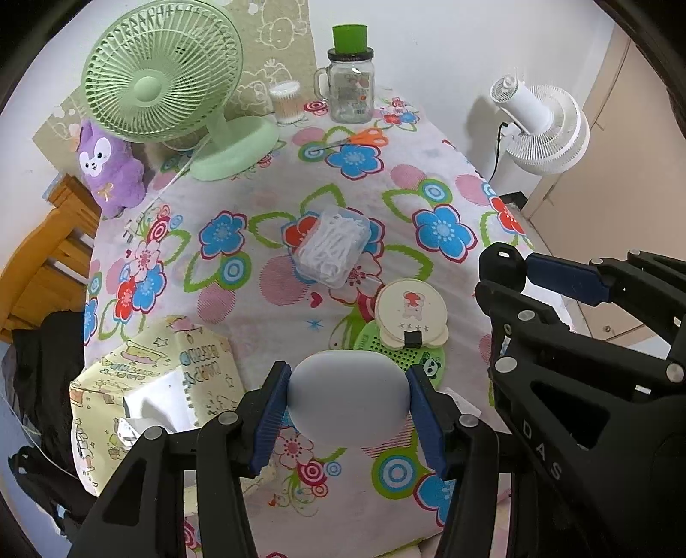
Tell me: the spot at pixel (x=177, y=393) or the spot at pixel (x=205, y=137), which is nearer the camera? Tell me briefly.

The spot at pixel (x=177, y=393).

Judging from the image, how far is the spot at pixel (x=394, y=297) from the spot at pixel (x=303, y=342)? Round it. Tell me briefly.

My estimate is 10 cm.

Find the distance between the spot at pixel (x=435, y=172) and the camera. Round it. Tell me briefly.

Roughly 34 cm.

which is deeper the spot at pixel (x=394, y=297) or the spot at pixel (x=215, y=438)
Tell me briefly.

The spot at pixel (x=394, y=297) is further away.

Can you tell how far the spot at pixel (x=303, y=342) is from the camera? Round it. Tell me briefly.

Looks like 26 cm.

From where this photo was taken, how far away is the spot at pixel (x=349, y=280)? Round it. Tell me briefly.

The depth is 29 cm.

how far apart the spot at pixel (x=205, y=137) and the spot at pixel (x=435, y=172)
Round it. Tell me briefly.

Looks like 42 cm.

